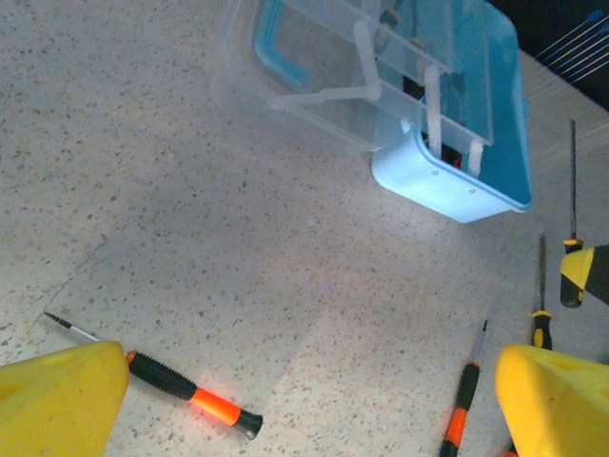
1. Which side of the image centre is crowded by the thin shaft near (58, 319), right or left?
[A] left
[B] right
[A]
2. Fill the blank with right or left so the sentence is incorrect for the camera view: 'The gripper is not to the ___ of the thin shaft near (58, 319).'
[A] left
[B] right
[B]
